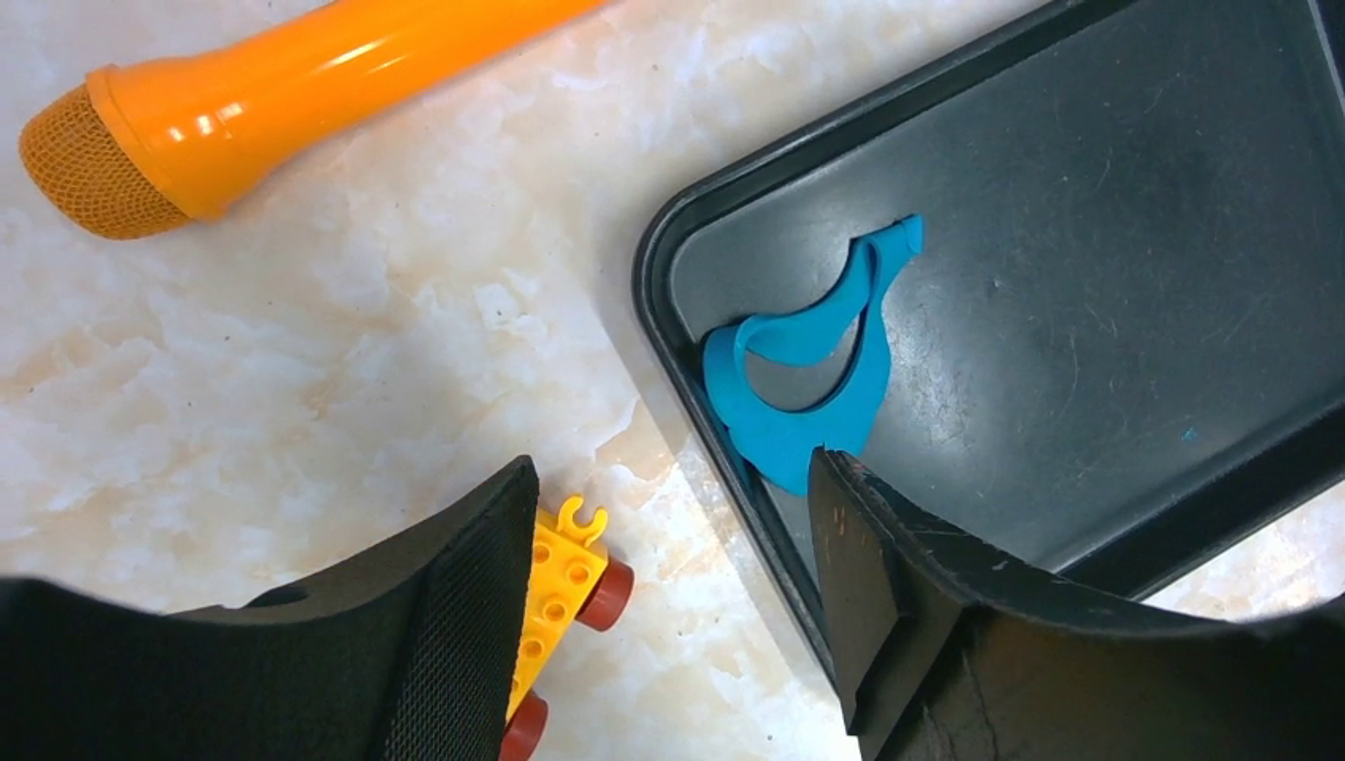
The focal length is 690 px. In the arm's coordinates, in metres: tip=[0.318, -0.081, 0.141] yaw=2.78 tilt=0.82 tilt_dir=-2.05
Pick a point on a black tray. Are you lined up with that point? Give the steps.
Black tray: pixel (1109, 151)
Where the gripper would land, going straight down: (644, 410)
Error right in the image ≈ 0.198 m
Error up in the image ≈ 0.110 m
Image right, in the arm's axes = (cos(yaw), sin(yaw)) = (cos(2.78), sin(2.78)) = (-0.935, 0.354)
Image up, in the arm's axes = (-sin(yaw), cos(yaw)) = (-0.354, -0.935)
Move = error right × image right + error up × image up = 0.198 × (-0.935, 0.354) + 0.110 × (-0.354, -0.935) = (-0.224, -0.033) m
Goal = tip + move = (0.318, -0.081) + (-0.224, -0.033) = (0.094, -0.114) m
Distance to move = √((-0.224)² + (-0.033)²) = 0.226 m
Lined up (within 0.02 m)? 0.226 ≥ 0.02, so no
